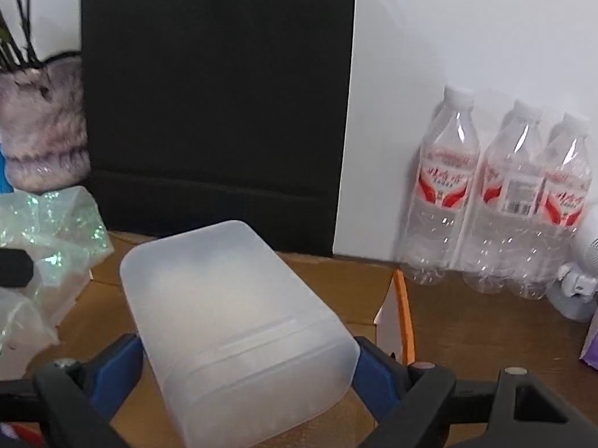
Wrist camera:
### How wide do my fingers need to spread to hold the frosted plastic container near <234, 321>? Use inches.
2.2 in, roughly.

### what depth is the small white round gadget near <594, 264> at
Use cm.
Roughly 37.2 cm from the viewpoint.

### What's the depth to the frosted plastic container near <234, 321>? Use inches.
That's 4.9 in.

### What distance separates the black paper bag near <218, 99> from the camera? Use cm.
The black paper bag near <218, 99> sits about 35.1 cm away.

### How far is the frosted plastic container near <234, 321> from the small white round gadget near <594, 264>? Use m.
Roughly 0.480 m in a straight line.

